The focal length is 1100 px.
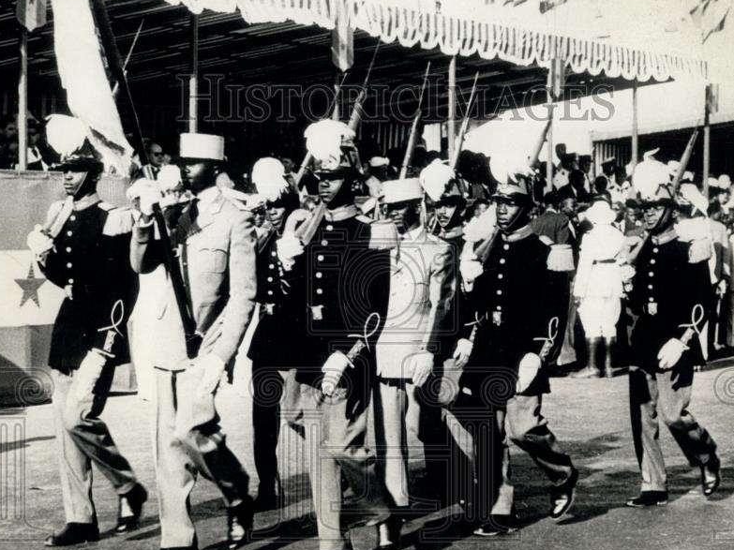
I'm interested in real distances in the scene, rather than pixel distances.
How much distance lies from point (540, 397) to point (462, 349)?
529mm

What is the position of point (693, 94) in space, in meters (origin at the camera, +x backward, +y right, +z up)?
(-10.77, 3.21, 1.78)

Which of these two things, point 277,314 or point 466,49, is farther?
point 466,49

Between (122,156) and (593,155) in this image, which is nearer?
(122,156)

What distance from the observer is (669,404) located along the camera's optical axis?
680 cm

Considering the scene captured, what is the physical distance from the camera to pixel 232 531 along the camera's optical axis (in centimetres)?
593

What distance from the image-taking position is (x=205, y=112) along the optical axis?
10.8 metres

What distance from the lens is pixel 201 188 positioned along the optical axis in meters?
5.96

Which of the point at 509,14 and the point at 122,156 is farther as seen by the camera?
the point at 509,14

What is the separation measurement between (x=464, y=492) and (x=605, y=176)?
19.8 feet

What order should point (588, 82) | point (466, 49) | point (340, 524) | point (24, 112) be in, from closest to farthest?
point (340, 524), point (24, 112), point (466, 49), point (588, 82)

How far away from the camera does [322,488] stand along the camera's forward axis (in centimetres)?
558

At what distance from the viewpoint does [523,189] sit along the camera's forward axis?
6474 mm

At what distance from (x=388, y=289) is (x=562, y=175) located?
6.84 meters

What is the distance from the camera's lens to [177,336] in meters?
5.80

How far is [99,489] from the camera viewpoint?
7.02m

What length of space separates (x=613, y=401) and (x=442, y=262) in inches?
168

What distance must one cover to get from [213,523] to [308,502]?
28.4 inches

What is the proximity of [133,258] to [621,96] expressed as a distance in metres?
7.85

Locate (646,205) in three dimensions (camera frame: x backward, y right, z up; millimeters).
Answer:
(-6974, 1776, 441)

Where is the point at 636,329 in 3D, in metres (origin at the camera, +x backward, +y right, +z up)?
(-6.94, 1.70, -0.34)

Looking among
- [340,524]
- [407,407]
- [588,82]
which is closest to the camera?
[340,524]

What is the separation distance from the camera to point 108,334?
599 centimetres
